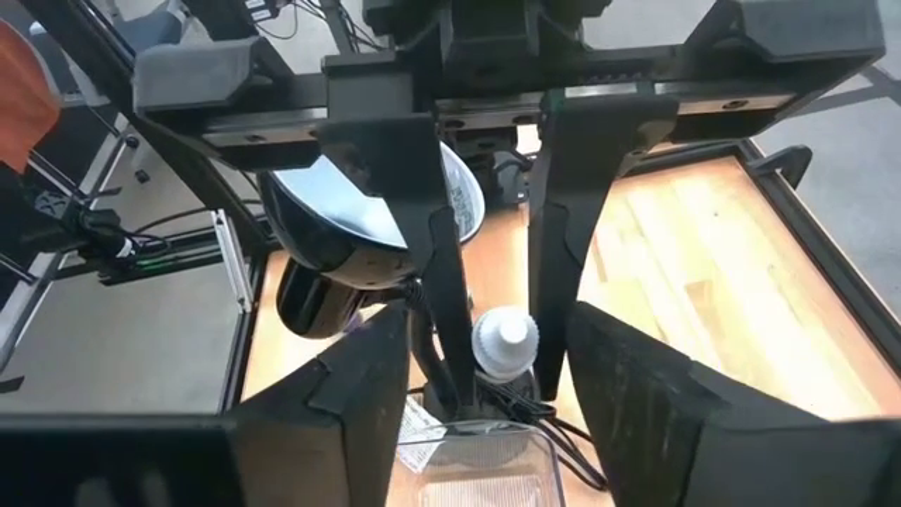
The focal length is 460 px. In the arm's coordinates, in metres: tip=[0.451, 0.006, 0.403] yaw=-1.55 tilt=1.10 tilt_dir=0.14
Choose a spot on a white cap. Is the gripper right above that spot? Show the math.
White cap: pixel (504, 331)
Spot straight below the gripper: (498, 347)
Offset right in the image ≈ 0.003 m
Offset up in the image ≈ 0.003 m
Image right, in the arm's axes = (cos(yaw), sin(yaw)) = (cos(-1.55), sin(-1.55)) = (0.021, -1.000)
Image up, in the arm's axes = (-sin(yaw), cos(yaw)) = (1.000, 0.021)
Move = offset right · image right + offset up · image up = 0.003 · (0.021, -1.000) + 0.003 · (1.000, 0.021) = (0.003, -0.003) m
Goal = tip + move = (0.451, 0.006) + (0.003, -0.003) = (0.454, 0.003) m
Length of the move = √(0.003² + (-0.003)²) = 0.004 m
Lined up (within 0.02 m)? 0.004 < 0.02, so yes
